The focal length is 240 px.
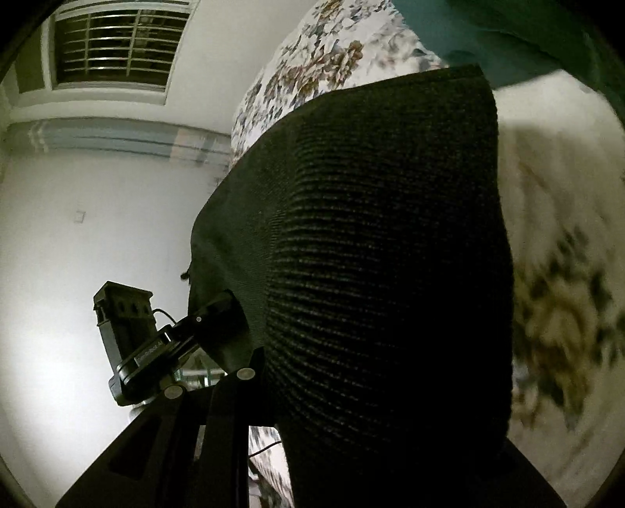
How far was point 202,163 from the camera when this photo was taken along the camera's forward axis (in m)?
1.819

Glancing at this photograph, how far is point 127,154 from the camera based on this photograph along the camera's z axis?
54.35 inches

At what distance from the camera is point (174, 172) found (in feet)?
5.496

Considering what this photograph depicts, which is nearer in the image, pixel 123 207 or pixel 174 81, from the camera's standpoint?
pixel 174 81

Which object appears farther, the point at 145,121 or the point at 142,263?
the point at 142,263

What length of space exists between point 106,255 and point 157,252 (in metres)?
0.457

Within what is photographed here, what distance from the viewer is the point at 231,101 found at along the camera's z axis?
1303mm

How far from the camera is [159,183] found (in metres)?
1.599

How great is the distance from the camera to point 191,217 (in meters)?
1.793

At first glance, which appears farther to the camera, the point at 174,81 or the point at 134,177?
the point at 134,177

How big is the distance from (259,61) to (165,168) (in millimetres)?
1183

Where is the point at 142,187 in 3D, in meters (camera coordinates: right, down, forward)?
(-1.345, -0.619, 1.513)

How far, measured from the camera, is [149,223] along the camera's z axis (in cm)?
157.8

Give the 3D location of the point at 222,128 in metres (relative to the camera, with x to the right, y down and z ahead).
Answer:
(-0.699, -1.088, 1.605)

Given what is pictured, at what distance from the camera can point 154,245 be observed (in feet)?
5.304

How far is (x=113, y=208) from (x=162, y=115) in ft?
2.615

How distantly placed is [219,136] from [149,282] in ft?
4.202
